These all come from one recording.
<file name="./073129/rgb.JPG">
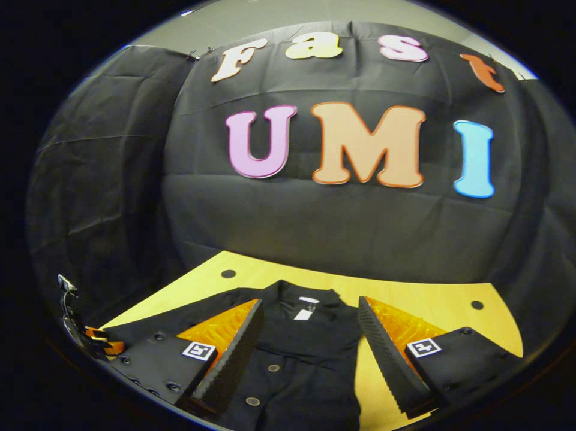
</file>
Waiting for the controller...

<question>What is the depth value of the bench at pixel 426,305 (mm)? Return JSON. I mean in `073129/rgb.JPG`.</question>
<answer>{"result_mm": 403}</answer>
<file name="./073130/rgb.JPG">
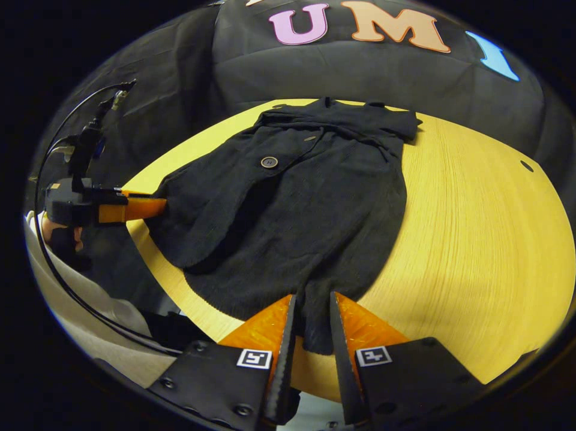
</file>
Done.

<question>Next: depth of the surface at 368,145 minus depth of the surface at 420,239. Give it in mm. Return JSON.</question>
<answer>{"result_mm": 117}</answer>
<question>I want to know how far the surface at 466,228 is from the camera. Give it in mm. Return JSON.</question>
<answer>{"result_mm": 165}</answer>
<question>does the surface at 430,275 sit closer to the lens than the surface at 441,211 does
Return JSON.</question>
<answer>{"result": true}</answer>
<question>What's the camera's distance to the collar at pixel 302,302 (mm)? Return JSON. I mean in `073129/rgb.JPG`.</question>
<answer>{"result_mm": 465}</answer>
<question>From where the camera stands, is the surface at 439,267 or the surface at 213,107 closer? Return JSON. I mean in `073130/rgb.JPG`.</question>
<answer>{"result": "surface at 439,267"}</answer>
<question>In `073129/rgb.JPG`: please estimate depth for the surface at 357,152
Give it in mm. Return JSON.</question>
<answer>{"result_mm": 548}</answer>
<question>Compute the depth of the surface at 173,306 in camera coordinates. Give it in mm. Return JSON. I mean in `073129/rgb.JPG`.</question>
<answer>{"result_mm": 410}</answer>
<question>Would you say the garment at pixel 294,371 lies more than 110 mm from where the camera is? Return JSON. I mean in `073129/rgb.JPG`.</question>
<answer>{"result": true}</answer>
